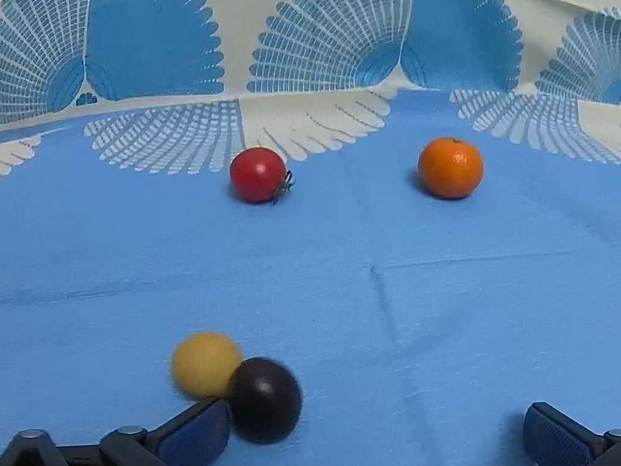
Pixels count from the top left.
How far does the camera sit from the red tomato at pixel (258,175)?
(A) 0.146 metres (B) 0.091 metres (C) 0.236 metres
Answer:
C
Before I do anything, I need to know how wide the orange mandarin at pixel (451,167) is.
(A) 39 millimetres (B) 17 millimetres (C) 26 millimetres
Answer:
A
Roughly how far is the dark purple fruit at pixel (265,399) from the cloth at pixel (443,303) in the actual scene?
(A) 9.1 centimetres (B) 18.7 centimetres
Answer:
A
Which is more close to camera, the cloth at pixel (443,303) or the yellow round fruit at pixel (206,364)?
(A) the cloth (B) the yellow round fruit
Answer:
B
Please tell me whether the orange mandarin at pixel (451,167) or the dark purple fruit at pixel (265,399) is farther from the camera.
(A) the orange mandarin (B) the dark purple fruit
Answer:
A
